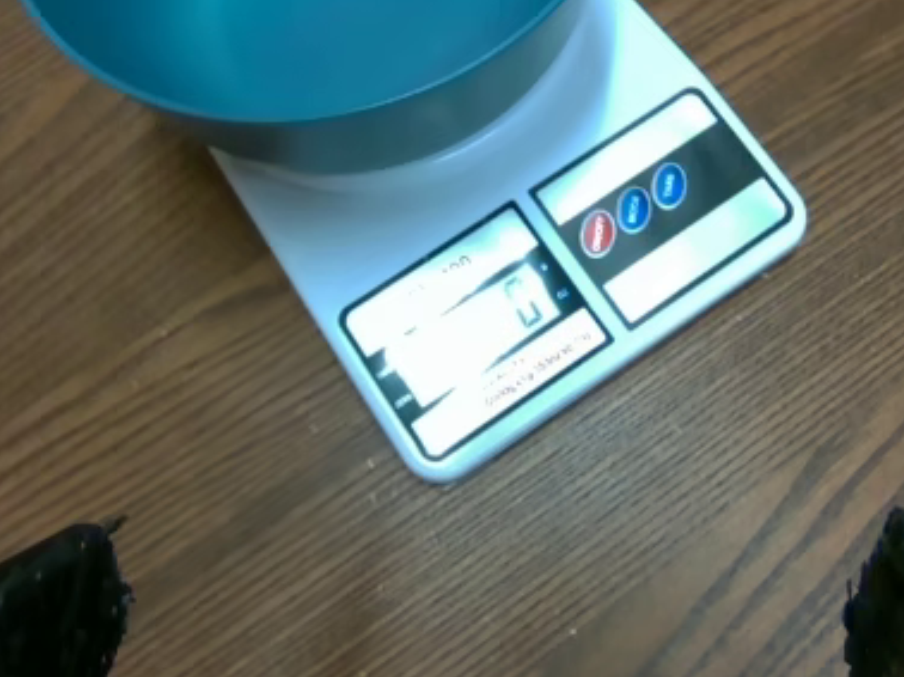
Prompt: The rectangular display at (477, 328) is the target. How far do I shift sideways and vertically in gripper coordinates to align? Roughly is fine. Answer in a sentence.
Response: You'd move 1 cm to the left and 4 cm down.

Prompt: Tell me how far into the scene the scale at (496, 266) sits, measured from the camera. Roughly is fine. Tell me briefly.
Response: 25 cm, roughly.

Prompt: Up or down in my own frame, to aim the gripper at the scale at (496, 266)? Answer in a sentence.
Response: To aim directly at the scale at (496, 266), the end effector must shift, in its own frame, down.

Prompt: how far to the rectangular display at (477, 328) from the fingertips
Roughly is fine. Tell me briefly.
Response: 15 cm from the fingertips.

